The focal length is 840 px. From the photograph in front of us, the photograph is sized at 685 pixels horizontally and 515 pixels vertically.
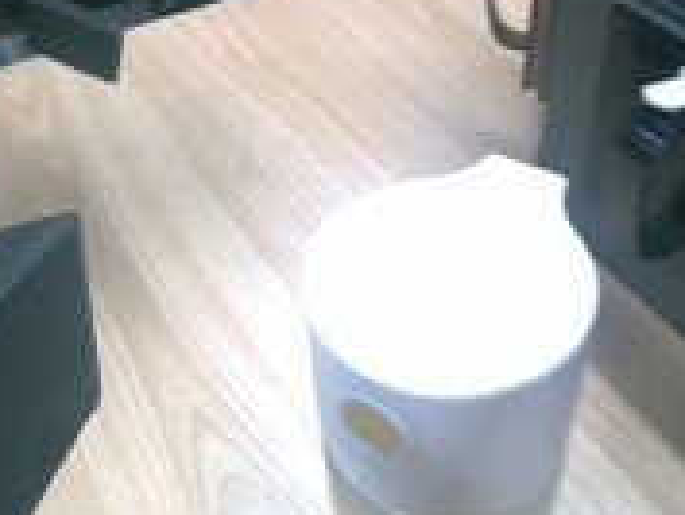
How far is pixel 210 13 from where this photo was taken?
0.551 m

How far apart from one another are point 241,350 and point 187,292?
0.142 feet

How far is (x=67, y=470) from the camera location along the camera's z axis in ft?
1.027

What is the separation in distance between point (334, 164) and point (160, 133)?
10.1 cm

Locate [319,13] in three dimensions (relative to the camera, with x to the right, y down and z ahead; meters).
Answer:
(-0.015, -0.160, 0.543)

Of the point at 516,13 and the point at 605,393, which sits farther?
the point at 516,13

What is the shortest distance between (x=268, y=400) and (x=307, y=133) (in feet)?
0.565

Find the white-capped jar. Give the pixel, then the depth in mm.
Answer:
[450,424], 180 mm

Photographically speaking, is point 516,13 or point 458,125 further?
point 516,13

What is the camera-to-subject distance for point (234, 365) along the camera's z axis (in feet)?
1.122

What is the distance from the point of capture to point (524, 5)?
1.755 ft

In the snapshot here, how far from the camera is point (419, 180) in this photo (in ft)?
1.364

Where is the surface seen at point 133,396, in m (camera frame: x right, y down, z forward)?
(-0.080, 0.053, 0.336)

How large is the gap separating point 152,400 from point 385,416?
0.560 ft

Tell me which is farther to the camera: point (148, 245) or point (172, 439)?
point (148, 245)

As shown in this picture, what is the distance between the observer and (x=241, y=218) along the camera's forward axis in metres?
0.405

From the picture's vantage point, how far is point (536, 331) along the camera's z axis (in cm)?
18.1

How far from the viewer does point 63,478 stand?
0.311 metres
